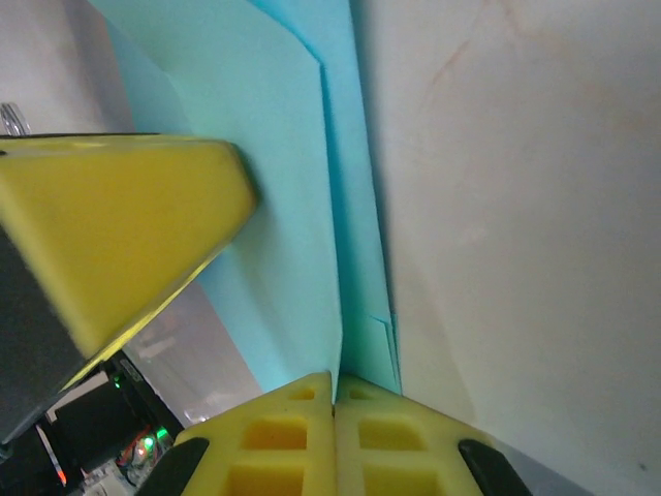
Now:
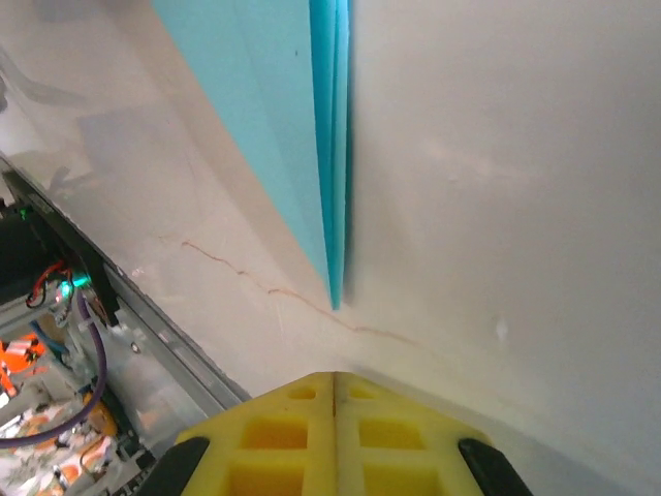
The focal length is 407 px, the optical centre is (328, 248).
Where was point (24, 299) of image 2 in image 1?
[114, 459]
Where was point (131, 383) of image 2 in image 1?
out of view
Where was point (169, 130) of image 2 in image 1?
hidden
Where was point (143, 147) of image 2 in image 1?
hidden
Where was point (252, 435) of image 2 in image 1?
on the gripper
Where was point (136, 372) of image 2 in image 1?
out of view
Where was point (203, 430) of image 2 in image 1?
on the gripper
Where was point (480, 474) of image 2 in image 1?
on the gripper
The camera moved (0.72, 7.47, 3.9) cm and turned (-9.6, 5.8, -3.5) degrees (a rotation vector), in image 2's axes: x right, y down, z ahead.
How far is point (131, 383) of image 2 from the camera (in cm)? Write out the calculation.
Same point in image 1: out of view, so can't triangulate
Depth by eye: about 44.1 cm
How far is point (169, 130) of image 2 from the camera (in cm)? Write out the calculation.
Same point in image 1: hidden, so can't triangulate
Depth by eye: about 11.2 cm
